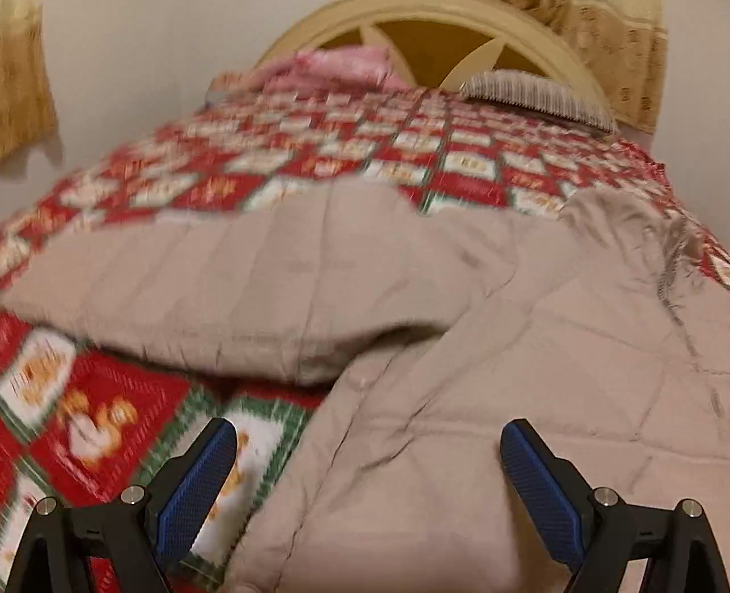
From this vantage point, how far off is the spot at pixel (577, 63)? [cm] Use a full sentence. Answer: In this image, the depth of the spot at pixel (577, 63) is roughly 109.5 cm.
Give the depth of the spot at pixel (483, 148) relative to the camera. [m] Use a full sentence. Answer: The estimated depth of the spot at pixel (483, 148) from the camera is 0.555 m.
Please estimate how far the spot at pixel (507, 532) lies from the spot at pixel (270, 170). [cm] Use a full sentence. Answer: A string stretched from the spot at pixel (507, 532) to the spot at pixel (270, 170) would measure 42.8 cm.
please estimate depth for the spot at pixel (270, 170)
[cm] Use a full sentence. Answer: In this image, the depth of the spot at pixel (270, 170) is roughly 40.6 cm.
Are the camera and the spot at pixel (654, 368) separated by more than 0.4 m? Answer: no
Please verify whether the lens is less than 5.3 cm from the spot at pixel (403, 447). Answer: no
